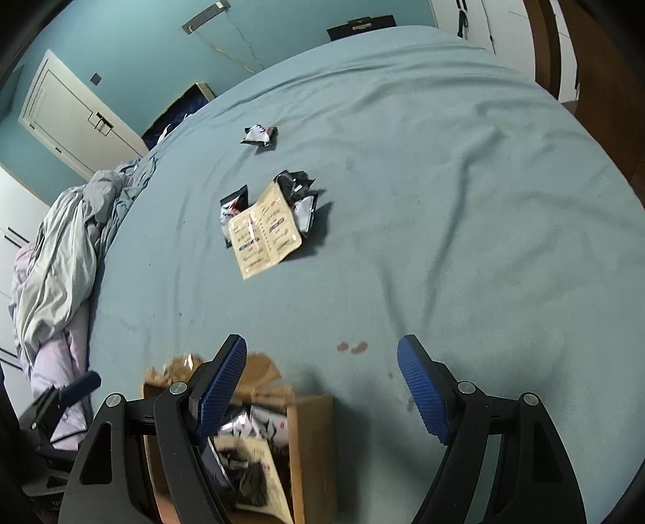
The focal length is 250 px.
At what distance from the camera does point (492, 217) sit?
7.33 inches

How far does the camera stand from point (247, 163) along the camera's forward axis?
36.6cm

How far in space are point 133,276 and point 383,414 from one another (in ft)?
1.635

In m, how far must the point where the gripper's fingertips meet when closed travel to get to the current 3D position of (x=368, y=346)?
0.079

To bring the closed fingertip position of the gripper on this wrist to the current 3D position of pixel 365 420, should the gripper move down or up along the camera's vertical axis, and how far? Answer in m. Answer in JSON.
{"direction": "down", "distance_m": 0.082}

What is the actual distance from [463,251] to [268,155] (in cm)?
31.0

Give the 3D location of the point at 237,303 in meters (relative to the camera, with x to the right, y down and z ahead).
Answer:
(-0.093, 0.034, 0.262)

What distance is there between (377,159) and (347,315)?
18.1 centimetres

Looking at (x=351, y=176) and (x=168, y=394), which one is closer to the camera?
(x=168, y=394)

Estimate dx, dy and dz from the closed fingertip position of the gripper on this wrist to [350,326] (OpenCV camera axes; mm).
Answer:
(23, 9, 78)

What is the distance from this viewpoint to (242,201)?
290mm

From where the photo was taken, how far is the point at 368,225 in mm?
235

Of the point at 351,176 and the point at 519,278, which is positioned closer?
the point at 519,278

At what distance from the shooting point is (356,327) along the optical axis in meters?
0.205

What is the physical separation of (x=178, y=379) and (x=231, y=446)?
71 mm

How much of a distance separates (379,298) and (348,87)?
38.8cm

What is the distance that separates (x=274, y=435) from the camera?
0.157 metres

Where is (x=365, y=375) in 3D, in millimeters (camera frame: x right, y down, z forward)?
(35, 83, 187)

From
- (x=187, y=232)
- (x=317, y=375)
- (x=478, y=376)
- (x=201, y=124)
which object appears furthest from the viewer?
(x=201, y=124)

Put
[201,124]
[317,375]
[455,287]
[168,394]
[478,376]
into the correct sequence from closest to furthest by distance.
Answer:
[168,394] → [478,376] → [455,287] → [317,375] → [201,124]

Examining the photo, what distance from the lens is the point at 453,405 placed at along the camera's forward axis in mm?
64

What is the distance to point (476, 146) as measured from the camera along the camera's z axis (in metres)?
0.215

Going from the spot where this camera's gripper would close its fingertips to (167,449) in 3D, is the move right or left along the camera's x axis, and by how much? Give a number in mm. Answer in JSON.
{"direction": "left", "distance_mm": 43}

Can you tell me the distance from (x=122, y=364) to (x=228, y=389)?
0.413 metres

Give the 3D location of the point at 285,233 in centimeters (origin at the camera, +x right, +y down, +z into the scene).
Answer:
(-3.7, -4.0, 24.6)

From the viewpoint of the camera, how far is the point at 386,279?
0.684 ft

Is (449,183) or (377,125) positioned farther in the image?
(377,125)
